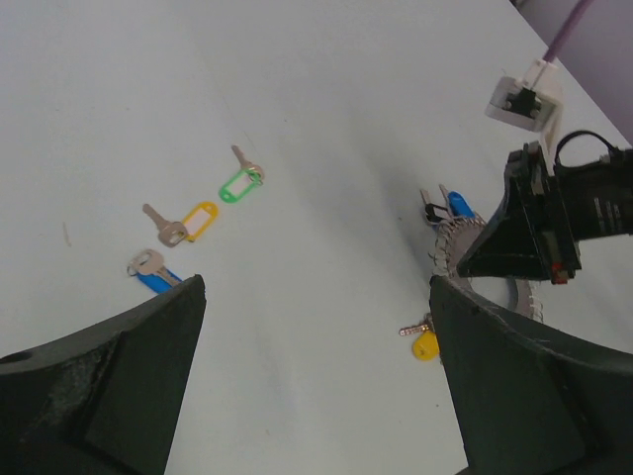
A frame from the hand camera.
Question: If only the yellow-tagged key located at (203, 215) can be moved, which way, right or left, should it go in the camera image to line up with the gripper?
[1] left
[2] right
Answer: 2

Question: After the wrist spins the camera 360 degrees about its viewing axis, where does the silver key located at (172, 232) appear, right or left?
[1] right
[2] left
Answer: 2

